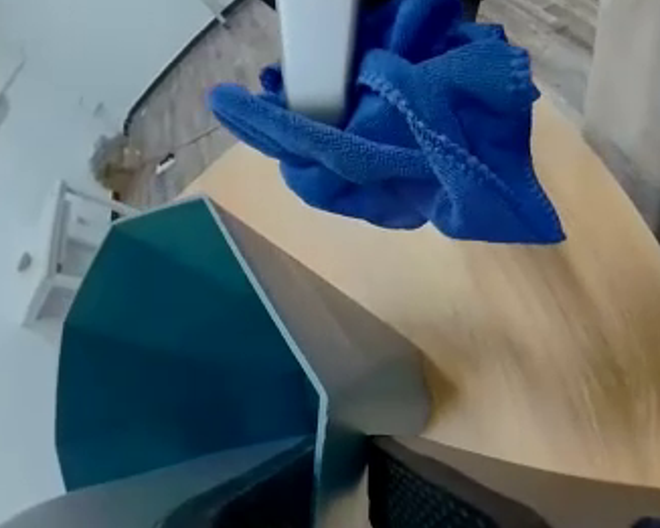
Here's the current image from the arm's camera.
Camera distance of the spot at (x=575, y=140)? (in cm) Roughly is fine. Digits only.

32

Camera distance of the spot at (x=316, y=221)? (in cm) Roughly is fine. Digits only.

47

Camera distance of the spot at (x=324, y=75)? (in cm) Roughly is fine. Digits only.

11

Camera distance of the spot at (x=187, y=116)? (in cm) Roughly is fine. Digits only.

253

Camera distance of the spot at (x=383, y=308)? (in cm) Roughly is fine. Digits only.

39

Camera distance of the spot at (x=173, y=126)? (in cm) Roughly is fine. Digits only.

262

